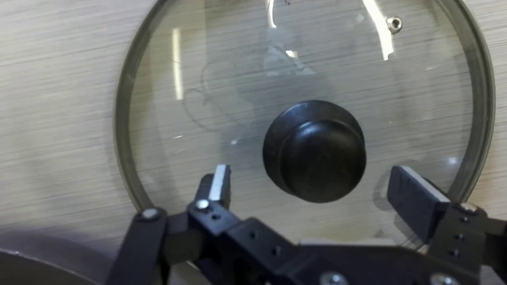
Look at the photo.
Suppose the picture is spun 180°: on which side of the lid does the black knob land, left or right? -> left
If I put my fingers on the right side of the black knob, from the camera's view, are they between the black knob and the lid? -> no
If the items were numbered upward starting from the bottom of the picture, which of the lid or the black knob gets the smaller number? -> the black knob
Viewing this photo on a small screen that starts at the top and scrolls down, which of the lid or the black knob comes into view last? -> the black knob
